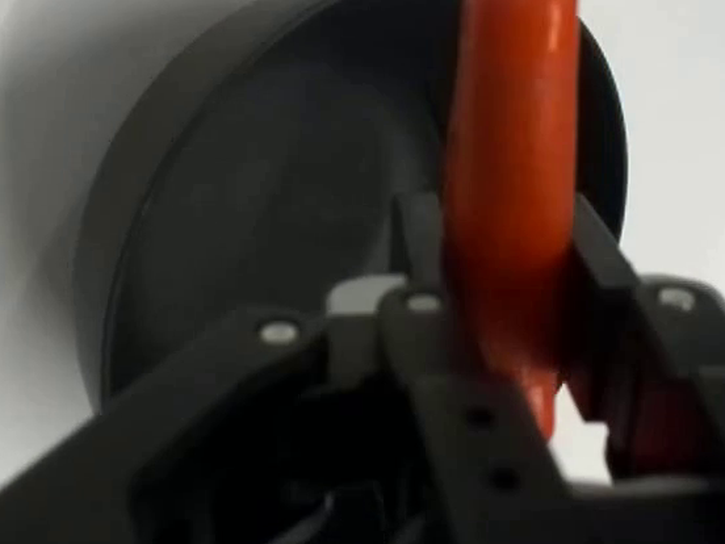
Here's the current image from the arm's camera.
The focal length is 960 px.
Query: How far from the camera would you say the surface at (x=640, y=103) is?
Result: around 37.6 cm
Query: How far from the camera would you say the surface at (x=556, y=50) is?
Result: around 13.9 cm
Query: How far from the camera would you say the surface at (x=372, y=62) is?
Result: around 31.4 cm
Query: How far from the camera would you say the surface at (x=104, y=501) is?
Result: around 9.0 cm
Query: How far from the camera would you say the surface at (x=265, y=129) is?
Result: around 31.1 cm
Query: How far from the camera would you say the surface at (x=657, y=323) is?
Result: around 12.0 cm
